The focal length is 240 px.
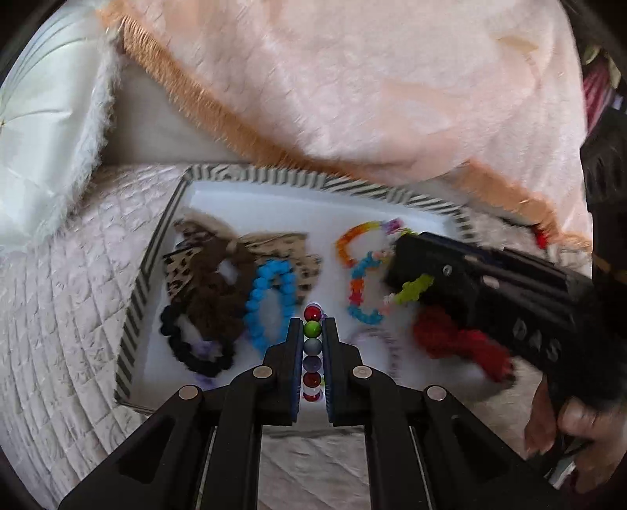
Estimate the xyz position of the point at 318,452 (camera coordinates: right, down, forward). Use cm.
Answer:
(0.3, 13.7, 13.6)

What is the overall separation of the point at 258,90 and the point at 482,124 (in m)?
0.259

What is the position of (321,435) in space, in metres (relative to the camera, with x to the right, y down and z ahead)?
(0.005, 0.109, 0.125)

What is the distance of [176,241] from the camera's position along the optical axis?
0.631ft

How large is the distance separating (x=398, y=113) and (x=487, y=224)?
0.828ft

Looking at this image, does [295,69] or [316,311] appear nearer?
[316,311]

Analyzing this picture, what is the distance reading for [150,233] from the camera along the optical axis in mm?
212

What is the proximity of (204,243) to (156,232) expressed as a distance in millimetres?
46

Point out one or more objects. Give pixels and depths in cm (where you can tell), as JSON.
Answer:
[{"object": "blue bracelet", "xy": [270, 306]}, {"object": "quilted bed", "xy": [58, 313]}, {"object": "brown scrunchie", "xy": [211, 289], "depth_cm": 16.0}, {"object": "red bow", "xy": [459, 345], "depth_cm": 17.7}, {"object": "round-bead bracelet", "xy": [312, 328]}, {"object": "striped tray", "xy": [135, 313], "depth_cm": 13.6}]

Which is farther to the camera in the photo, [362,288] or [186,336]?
[362,288]

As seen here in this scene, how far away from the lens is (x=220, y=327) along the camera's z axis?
5.85 inches

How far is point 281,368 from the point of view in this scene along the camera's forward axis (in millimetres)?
85

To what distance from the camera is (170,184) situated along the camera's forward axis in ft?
0.863

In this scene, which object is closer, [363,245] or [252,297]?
[252,297]

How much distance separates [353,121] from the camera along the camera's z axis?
0.222m

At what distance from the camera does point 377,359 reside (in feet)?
0.586

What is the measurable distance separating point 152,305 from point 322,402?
151mm

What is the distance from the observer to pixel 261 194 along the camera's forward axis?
24.7 centimetres
